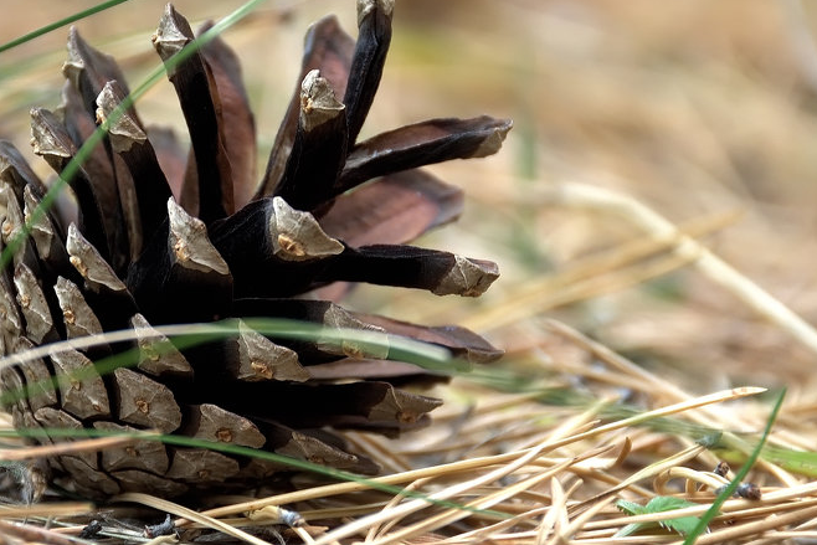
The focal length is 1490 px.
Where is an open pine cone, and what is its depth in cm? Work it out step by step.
Position in the image: (224, 267)
Endpoints: (14, 418), (502, 119)
Size in the image = √((502 - 14)² + (418 - 119)²) = 572 px
Actual size ≈ 5.5 cm
Depth = focal length × actual size / size in the image = 1490 × 5.5 / 572 = 14.3 cm
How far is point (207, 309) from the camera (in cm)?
14.2
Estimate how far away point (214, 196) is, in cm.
14.6
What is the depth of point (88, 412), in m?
0.14
